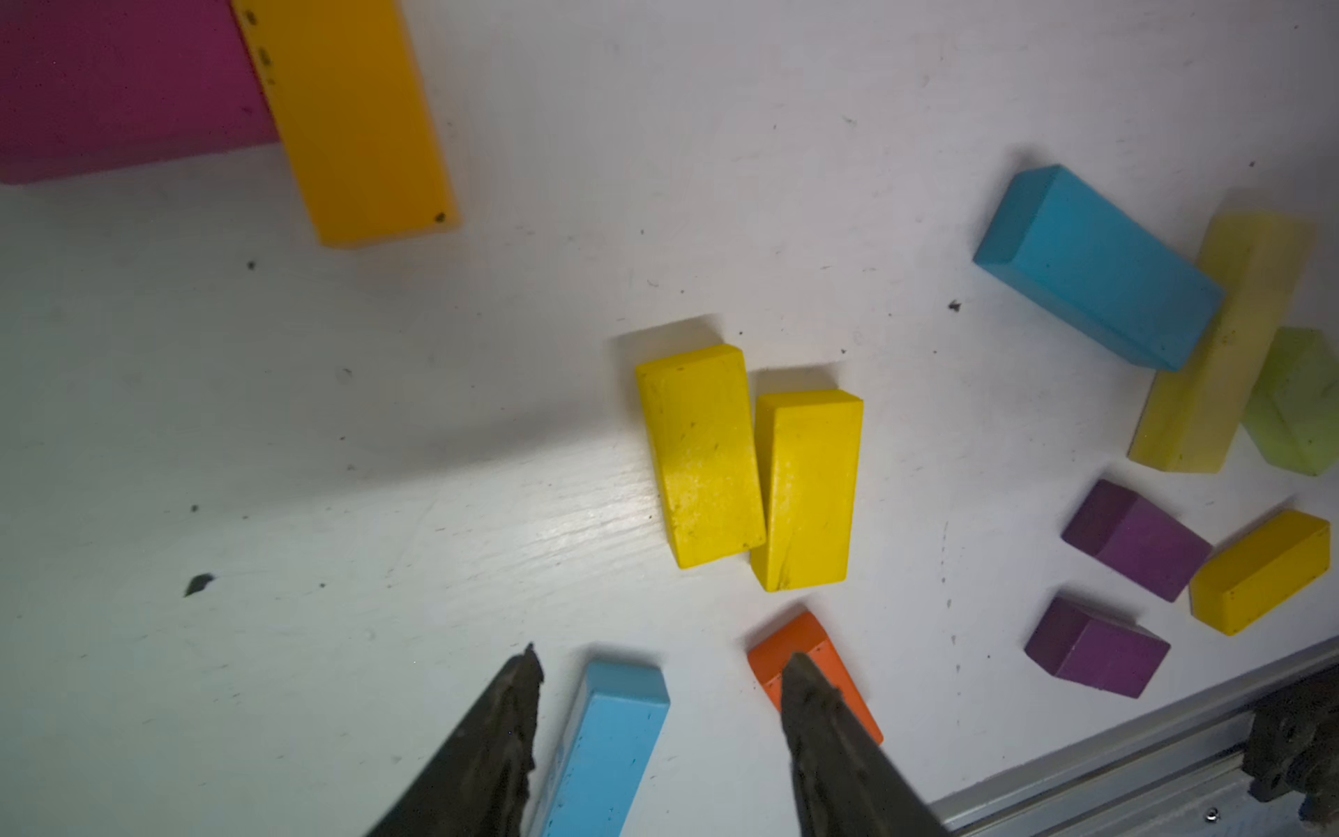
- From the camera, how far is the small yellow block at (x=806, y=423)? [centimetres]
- Roughly 14.3cm.
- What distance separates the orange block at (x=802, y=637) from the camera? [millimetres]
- The orange block at (x=802, y=637) sits about 172mm away.
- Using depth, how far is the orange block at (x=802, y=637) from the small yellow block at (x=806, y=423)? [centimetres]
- Around 8.0cm.
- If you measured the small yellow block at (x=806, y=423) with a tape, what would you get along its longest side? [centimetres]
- That's around 6.2cm.
